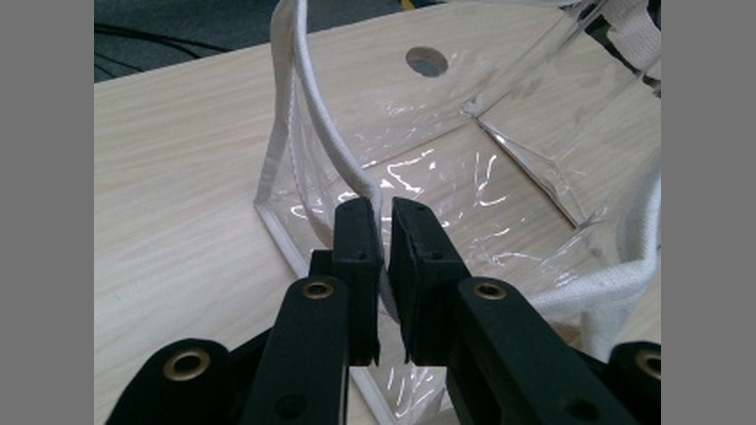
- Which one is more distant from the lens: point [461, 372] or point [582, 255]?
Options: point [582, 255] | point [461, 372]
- point [582, 255]
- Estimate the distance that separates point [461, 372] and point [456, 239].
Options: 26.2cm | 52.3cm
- 26.2cm
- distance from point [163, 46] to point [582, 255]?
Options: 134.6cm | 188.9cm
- 134.6cm
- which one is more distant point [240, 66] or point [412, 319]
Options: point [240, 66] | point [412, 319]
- point [240, 66]
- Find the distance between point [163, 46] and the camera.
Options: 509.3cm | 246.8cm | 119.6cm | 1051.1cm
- 119.6cm
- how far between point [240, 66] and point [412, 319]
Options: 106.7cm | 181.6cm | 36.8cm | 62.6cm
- 36.8cm
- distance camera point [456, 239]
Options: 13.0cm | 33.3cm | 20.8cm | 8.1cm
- 33.3cm
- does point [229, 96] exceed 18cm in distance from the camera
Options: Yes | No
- Yes
